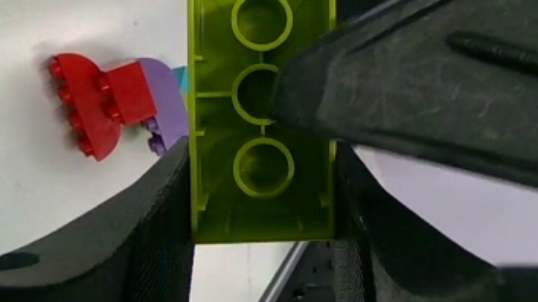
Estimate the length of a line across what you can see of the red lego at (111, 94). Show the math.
Real span ≈ 4.6 cm
Opposite edges: (69, 111), (146, 81)
Span in the image = sqrt((146 - 69)^2 + (111 - 81)^2) = 83 px
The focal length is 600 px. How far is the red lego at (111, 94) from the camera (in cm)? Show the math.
Depth = focal length * real span / span in the image = 600 * 4.6 / 83 = 33.3 cm
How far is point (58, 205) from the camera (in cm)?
33.3
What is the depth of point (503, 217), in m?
0.748
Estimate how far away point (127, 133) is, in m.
0.391
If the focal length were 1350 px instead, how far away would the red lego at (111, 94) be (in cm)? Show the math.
Depth = focal length * real span / span in the image = 1350 * 4.6 / 83 = 74.8 cm
